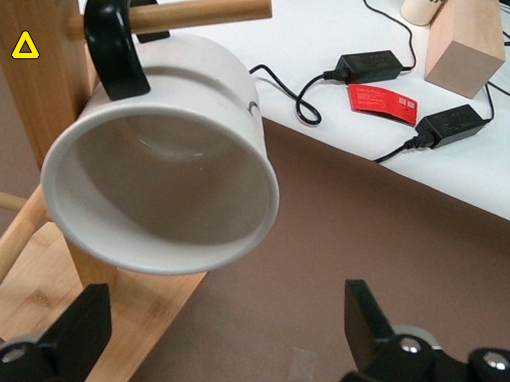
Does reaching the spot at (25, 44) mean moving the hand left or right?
left
